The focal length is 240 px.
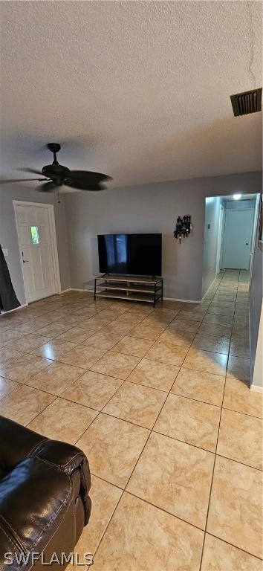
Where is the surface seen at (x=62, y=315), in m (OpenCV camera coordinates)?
(-1.18, 0.52, 4.12)

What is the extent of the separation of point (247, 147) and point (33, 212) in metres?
3.92

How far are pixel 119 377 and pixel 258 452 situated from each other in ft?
4.07

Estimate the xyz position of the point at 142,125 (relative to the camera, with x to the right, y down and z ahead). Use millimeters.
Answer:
(93, -1376, 2061)

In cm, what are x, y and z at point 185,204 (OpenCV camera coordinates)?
(96, -144, 428)

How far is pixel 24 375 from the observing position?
8.09ft

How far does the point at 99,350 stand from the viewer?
113 inches

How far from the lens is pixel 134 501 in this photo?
4.25 ft

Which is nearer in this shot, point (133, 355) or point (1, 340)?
point (133, 355)

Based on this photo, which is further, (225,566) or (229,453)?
(229,453)

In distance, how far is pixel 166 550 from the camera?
1098mm

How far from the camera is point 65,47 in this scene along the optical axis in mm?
1188

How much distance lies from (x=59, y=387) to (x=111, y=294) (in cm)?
270

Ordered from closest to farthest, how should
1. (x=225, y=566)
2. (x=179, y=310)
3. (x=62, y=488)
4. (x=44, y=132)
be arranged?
(x=62, y=488)
(x=225, y=566)
(x=44, y=132)
(x=179, y=310)

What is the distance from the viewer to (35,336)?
11.0 ft

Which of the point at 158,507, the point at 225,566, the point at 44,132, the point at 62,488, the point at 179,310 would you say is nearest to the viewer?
the point at 62,488

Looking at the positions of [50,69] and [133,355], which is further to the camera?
[133,355]

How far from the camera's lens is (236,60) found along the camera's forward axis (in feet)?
4.25

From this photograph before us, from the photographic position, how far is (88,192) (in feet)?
16.7

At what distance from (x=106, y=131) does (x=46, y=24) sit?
115cm

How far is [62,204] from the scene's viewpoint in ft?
17.7

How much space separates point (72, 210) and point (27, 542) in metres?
5.38

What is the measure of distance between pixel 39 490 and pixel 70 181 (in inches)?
96.7
